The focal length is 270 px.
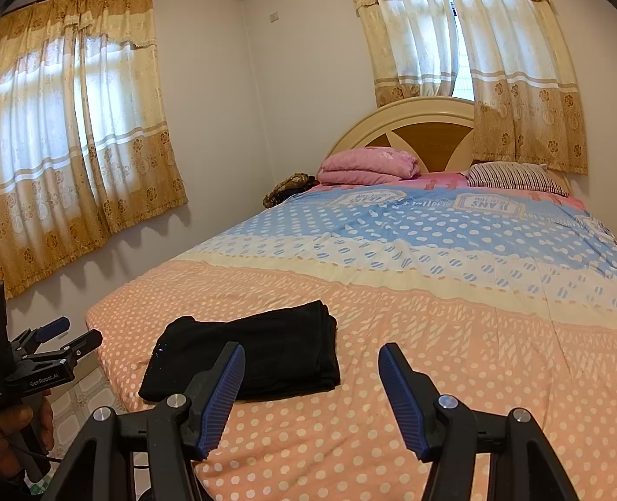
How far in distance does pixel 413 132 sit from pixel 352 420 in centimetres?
189.0

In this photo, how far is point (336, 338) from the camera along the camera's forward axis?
0.38 metres

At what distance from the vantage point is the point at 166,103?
5.030ft

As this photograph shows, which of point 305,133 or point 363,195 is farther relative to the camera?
point 305,133

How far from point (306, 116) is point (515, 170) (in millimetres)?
1667

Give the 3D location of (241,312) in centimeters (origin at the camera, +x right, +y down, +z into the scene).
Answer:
(-13.2, 12.0, 50.9)

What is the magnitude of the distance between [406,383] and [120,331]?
2.129 ft

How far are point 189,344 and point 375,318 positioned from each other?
0.30 metres

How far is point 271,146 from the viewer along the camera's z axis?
95.78 inches

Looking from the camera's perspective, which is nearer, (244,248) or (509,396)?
(509,396)

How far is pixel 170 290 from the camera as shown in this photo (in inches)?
25.90

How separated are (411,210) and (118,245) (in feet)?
5.40

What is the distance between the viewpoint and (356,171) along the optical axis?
62.54 inches

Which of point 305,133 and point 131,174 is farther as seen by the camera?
point 305,133

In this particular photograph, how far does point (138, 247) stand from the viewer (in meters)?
1.53

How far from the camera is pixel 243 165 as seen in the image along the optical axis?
2.23m

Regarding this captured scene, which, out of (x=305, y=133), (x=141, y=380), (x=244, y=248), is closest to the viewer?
(x=141, y=380)

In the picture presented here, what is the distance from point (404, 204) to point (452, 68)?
1.27 meters

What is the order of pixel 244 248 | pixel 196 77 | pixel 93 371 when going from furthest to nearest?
pixel 196 77, pixel 93 371, pixel 244 248

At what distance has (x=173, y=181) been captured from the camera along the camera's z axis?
165.1 cm

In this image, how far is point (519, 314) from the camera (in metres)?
0.34

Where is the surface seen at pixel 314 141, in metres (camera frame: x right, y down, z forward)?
(0.051, -0.936, 2.175)

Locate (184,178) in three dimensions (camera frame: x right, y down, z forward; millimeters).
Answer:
(-893, -536, 1773)
